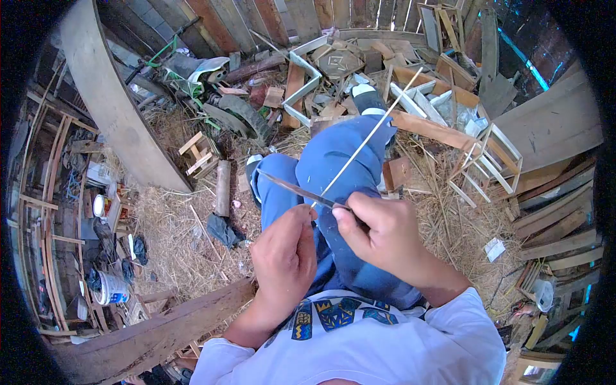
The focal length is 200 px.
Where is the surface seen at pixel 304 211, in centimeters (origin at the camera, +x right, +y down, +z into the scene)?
(-0.4, 1.7, 20.9)

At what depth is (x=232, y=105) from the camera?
812 millimetres

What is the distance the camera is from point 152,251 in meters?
1.050

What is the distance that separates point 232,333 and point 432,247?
874mm

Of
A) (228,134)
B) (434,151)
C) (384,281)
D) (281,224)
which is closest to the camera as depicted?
(281,224)

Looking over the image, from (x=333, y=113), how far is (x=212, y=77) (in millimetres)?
636

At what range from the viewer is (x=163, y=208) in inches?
40.81

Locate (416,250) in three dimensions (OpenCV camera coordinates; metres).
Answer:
(0.135, 0.070, 0.216)

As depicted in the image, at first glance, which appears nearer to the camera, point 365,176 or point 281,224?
point 281,224

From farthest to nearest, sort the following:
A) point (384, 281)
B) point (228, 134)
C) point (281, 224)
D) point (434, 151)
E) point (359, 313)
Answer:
1. point (228, 134)
2. point (434, 151)
3. point (384, 281)
4. point (359, 313)
5. point (281, 224)

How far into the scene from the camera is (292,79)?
3.386ft

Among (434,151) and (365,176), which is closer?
(365,176)

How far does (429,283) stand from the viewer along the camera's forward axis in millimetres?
236

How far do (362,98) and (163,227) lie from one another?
4.512 feet

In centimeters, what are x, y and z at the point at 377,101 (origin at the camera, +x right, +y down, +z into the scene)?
(26.0, -35.6, 65.9)

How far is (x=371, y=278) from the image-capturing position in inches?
12.80

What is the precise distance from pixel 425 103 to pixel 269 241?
3.305 feet

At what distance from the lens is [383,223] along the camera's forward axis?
0.197 metres

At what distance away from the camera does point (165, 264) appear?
999mm

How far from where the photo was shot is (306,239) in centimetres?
21.4

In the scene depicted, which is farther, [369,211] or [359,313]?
[359,313]

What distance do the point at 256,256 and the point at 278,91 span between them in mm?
1125

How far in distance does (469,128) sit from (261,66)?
4.541 ft
